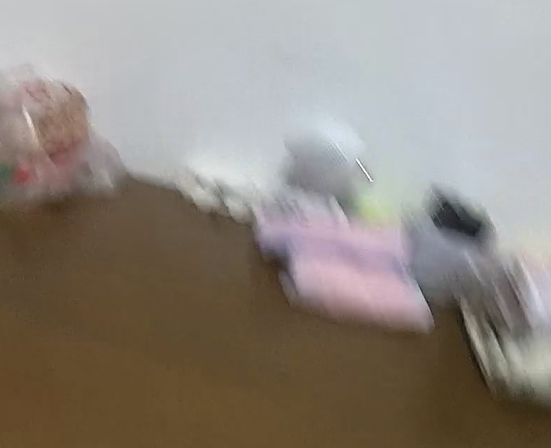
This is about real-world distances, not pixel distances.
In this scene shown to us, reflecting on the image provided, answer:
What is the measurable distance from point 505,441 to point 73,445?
0.27m

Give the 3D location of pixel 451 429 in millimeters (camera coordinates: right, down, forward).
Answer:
(114, 132, 310)

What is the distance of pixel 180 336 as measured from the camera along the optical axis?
0.33m

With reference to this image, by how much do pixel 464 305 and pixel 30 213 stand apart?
1.367 ft

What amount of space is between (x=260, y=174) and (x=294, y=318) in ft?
0.81

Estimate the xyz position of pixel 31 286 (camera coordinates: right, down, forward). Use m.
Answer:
(-0.173, 0.034, 0.341)

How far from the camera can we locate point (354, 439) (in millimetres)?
282

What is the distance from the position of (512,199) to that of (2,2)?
2.210 feet

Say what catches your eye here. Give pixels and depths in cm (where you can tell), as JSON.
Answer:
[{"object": "clear plastic bag", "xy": [6, 139]}, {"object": "brown wooden table", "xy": [77, 365], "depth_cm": 28.2}]

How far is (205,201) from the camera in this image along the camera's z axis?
55.6cm

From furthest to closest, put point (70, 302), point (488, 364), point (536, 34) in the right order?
1. point (536, 34)
2. point (488, 364)
3. point (70, 302)

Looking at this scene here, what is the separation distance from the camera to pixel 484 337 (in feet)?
1.36

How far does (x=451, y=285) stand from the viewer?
0.52 metres

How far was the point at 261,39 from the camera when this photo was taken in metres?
0.55

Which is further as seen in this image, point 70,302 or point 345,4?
point 345,4

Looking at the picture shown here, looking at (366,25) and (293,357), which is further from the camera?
(366,25)

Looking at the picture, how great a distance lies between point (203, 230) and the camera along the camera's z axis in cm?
49.2

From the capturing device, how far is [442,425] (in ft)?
1.02
